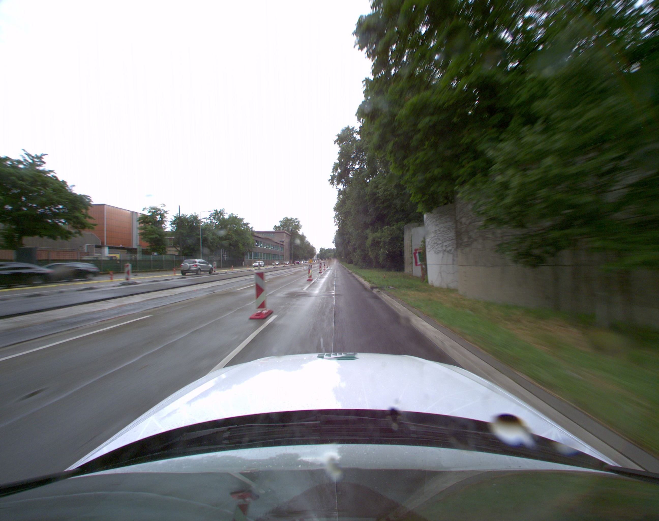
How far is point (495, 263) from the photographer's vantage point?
7983 millimetres

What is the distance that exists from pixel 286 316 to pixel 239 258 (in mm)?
66436

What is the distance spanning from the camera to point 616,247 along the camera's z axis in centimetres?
372

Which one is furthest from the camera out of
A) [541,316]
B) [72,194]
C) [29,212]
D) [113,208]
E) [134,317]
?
[113,208]

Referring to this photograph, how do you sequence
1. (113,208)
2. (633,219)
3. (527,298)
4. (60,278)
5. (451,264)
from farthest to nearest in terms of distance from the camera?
(113,208) → (60,278) → (451,264) → (527,298) → (633,219)

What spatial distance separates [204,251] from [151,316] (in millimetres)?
50176

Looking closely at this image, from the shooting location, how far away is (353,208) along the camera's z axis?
33.6m

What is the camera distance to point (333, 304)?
849cm

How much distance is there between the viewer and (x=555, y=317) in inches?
225

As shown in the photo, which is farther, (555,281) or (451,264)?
(451,264)

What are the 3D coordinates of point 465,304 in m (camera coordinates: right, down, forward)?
(4.10, 1.39, 7.69)

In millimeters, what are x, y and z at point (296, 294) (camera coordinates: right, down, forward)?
(-1684, 1554, 10938)

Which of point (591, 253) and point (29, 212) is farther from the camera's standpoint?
point (29, 212)

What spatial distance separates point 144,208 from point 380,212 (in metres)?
36.9

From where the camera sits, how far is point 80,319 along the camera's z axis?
6.43m

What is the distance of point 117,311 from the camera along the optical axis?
292 inches

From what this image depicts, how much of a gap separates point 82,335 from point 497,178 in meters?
8.94

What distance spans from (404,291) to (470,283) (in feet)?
8.56

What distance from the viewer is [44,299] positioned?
29.7 feet

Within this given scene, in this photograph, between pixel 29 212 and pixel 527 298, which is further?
pixel 29 212

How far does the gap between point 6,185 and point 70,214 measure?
412 centimetres

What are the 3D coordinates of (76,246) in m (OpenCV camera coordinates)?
(-46.59, -2.26, 44.67)

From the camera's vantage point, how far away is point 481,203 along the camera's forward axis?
5.81m
